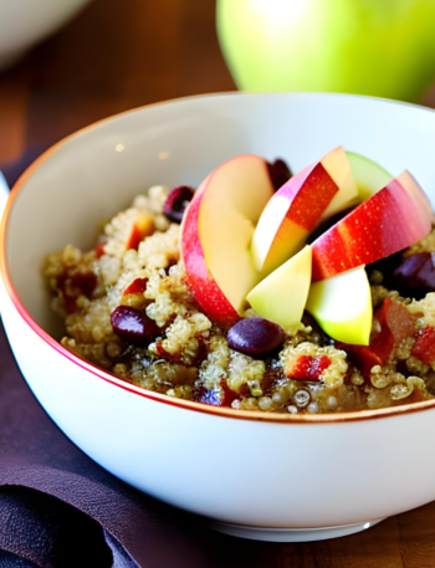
In the real world, how wide is the apple slice seen at <225, 235>? I need it in cm. Return JSON. -> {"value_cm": 2.4}
need width of the dried cranberry seen at <256, 337>
I need it in cm. Return JSON. -> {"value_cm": 1.2}
how long the apple slice seen at <225, 235> in real life
I need it in cm. Return JSON. -> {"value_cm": 5.7}
I'd like the distance from the camera to the apple slice seen at <225, 235>. I need it in cm. Return JSON. -> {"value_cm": 33.9}
The dried cranberry seen at <256, 337>: how long? I need it in cm. Return JSON. -> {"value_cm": 1.8}
